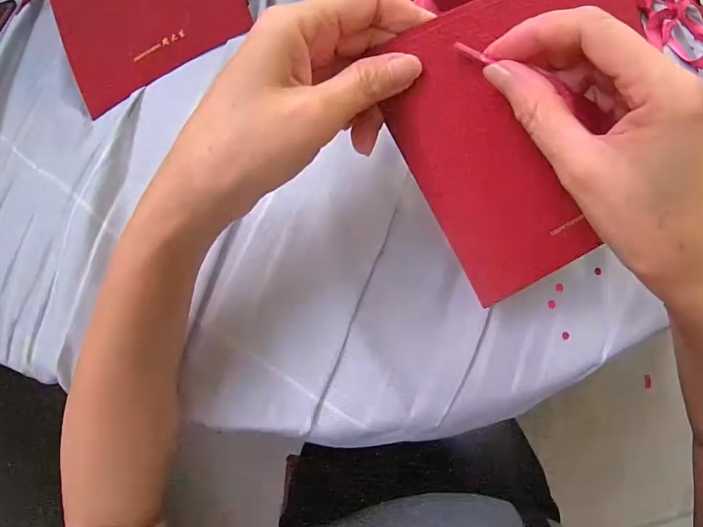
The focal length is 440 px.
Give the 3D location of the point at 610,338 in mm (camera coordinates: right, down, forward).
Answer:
(163, 50, 239)

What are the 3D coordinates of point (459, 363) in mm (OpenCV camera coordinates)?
(59, 56, 234)

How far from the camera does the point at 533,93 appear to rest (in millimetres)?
138

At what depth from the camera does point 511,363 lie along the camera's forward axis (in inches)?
9.27

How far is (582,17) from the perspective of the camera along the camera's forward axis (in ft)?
0.377

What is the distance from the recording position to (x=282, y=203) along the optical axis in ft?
0.843

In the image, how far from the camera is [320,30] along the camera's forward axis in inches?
5.75

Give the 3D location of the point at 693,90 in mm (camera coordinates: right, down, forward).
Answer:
(103, -56, 97)

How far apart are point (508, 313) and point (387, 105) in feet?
0.455

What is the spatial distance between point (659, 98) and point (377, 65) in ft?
0.345

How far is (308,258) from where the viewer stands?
247mm

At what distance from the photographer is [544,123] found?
0.137 meters

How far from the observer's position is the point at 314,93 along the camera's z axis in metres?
0.143

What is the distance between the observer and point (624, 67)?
4.29 inches

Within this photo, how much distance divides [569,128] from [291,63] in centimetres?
10.2
